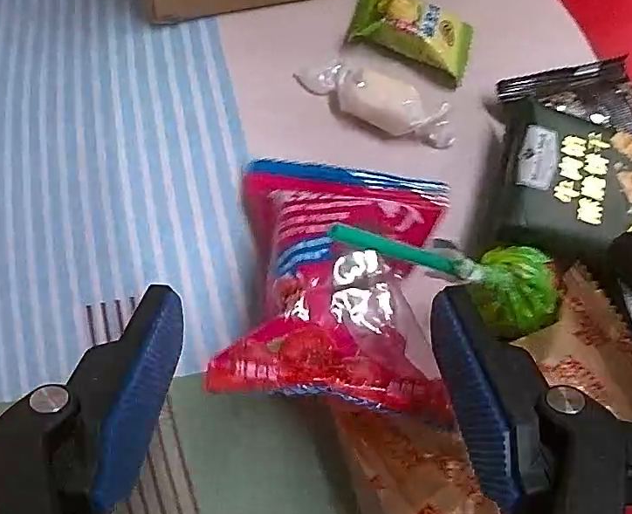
Of point (204, 400) and point (498, 425), the camera is farther from point (204, 400).
The estimated depth of point (42, 60) from the camera is 167 mm.
Given point (591, 302) and point (587, 111), the farther one from the lens is point (587, 111).
Measured from the camera, point (582, 67) is 168 mm away.
Point (171, 249) lies at roughly 152 mm from the camera.
